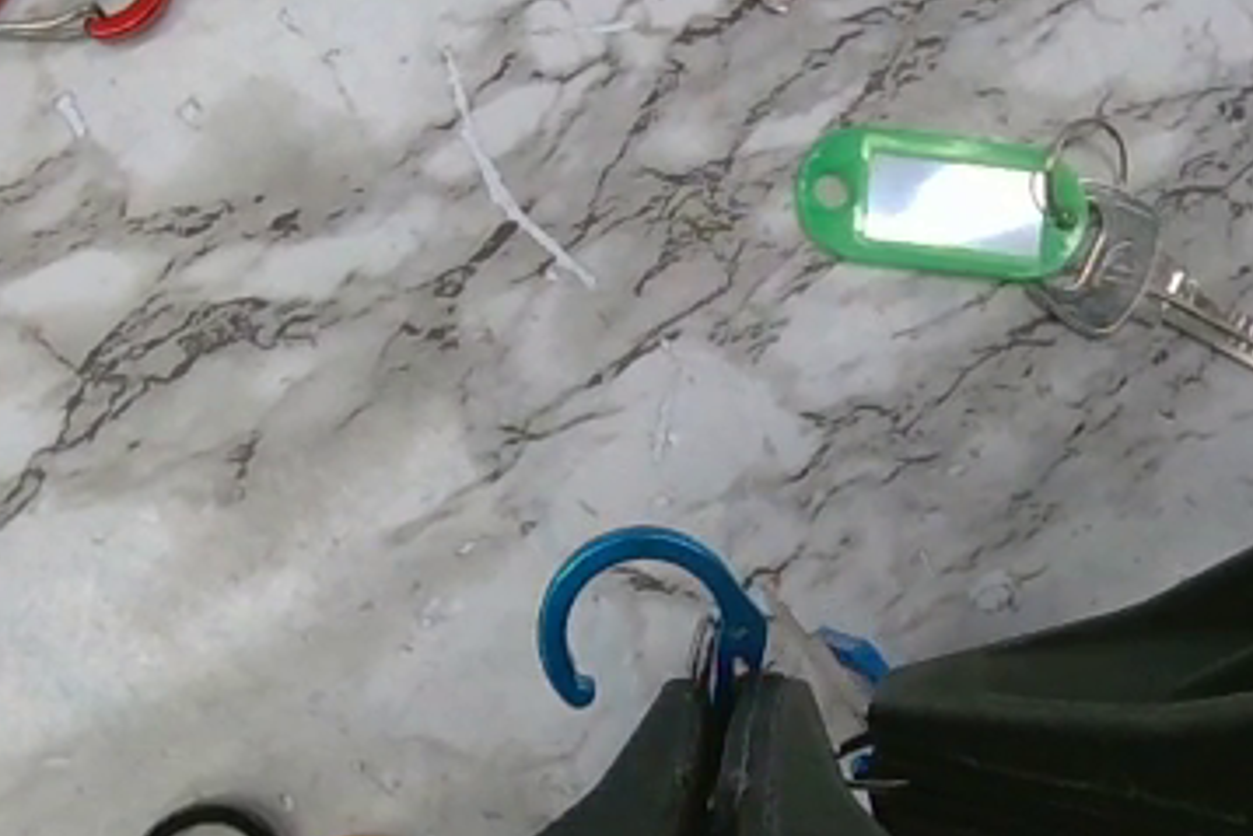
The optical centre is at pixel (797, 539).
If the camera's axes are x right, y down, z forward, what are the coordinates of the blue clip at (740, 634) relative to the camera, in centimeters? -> (-0.6, 1.0, 14.8)
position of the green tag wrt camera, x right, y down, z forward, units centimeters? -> (1.5, -5.6, 22.4)
